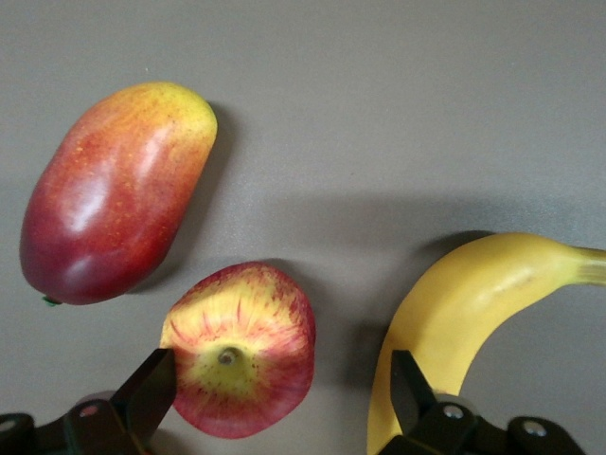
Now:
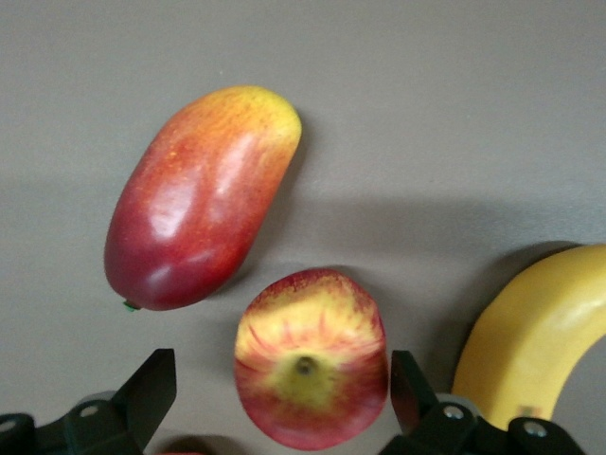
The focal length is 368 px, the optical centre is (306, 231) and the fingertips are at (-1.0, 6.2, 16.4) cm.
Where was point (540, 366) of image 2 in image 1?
[445, 351]
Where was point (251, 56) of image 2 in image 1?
[175, 52]
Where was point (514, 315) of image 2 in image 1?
[424, 303]
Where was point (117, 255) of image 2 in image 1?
[29, 250]
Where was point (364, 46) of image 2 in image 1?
[284, 43]
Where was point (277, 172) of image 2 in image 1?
[191, 166]
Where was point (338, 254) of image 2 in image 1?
[265, 247]
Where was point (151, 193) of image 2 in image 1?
[58, 188]
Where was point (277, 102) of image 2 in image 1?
[188, 98]
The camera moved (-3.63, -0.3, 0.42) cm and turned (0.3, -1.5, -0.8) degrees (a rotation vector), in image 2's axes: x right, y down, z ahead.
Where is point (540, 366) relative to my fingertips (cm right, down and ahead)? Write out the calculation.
In image 1: (445, 351)
Lens distortion: small
With the camera's turn undone = (445, 351) rotated by (-0.3, 1.5, 0.8) degrees = (455, 356)
Parallax in x = 455 − 540 = -85 px
Pixels from centre = 455 − 306 = 149 px
Depth = (focal length × move right − pixels from centre × move ahead) / parallax = (368 × (-3.63) − 149 × 0.42) / (-85) = (-1335.84 − 62.58) / (-85) = -1398.42 / (-85) = 16.5 cm
Right of the camera = (x − centre x) × depth / focal length = (540 − 306) × 16.5 / 368 = 10.5 cm
Down from the camera = (y − centre y) × depth / focal length = (366 − 231) × 16.5 / 368 = 6.1 cm
Offset = (right, down, depth) − fingertips = (10.5, 6.1, 16.5) − (-1.0, 6.2, 16.4) = (11.5, -0.1, 0.1) cm
Would closing now pinch that exact spot? no
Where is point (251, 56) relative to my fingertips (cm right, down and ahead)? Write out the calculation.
In image 1: (175, 52)
Lens distortion: small
With the camera's turn undone = (175, 52) rotated by (-0.3, 1.5, 0.8) degrees = (189, 54)
Parallax in x = 189 − 251 = -62 px
Pixels from centre = 189 − 306 = -117 px
Depth = (focal length × move right − pixels from centre × move ahead) / parallax = (368 × (-3.63) − (-117) × 0.42) / (-62) = (-1335.84 − (-49.14)) / (-62) = -1286.7 / (-62) = 20.8 cm
Right of the camera = (x − centre x) × depth / focal length = (251 − 306) × 20.8 / 368 = -3.1 cm
Down from the camera = (y − centre y) × depth / focal length = (56 − 231) × 20.8 / 368 = -9.9 cm
Offset = (right, down, depth) − fingertips = (-3.1, -9.9, 20.8) − (-1.0, 6.2, 16.4) = (-2.1, -16.1, 4.4) cm
Would closing now pinch that exact spot? no
